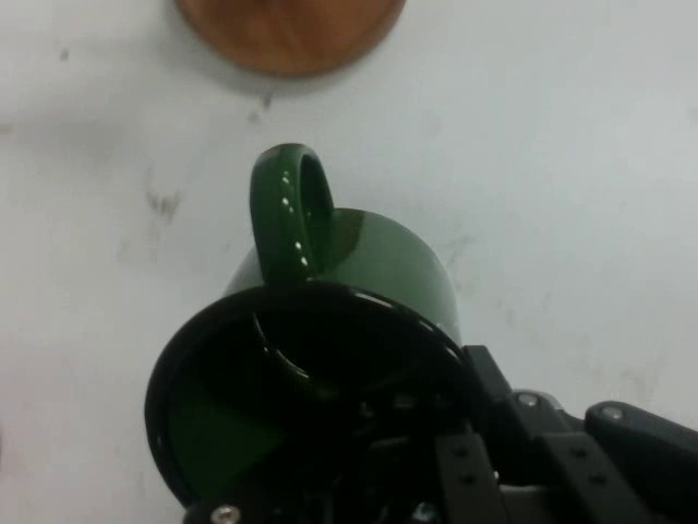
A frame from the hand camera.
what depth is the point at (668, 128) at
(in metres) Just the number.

0.375

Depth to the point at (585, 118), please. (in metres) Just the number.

0.380

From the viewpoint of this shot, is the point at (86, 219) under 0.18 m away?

No.

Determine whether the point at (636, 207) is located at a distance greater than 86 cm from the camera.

No.

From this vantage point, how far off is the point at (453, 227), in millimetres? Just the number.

375

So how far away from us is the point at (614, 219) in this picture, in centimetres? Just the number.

36.8

